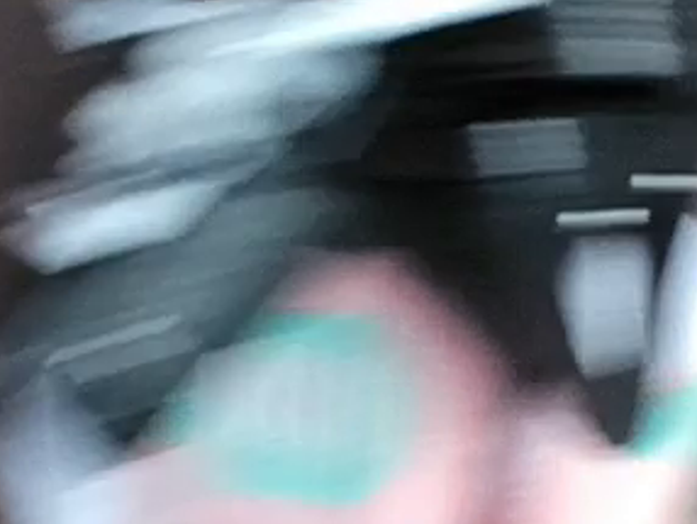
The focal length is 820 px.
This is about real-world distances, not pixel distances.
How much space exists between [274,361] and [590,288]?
7.9 cm

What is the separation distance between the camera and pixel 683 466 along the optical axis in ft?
0.643

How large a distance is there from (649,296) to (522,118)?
50mm

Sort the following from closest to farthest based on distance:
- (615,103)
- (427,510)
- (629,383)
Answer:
(615,103) → (629,383) → (427,510)

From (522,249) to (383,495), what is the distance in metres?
0.076

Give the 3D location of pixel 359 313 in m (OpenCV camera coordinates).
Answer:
(0.003, 0.012, 0.198)

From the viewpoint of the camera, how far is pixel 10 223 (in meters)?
0.200

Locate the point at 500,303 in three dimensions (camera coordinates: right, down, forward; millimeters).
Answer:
(30, 8, 158)

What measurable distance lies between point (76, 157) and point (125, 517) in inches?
3.61

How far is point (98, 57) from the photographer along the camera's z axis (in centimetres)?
21.3

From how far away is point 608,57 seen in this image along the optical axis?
0.127 meters

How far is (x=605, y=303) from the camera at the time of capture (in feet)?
0.505

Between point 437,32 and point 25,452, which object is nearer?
point 437,32

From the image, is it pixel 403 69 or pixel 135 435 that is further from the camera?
pixel 403 69

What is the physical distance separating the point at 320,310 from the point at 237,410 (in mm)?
31

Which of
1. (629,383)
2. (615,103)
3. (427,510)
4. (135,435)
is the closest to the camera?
(135,435)

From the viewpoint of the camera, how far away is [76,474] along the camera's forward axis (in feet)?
0.603

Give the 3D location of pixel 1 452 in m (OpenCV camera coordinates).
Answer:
(-0.086, 0.045, 0.186)

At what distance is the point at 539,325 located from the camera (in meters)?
0.155

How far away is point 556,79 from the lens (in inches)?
5.12

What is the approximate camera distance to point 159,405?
0.380 ft

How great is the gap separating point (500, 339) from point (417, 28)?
6.9 cm

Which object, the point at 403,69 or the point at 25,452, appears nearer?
the point at 403,69
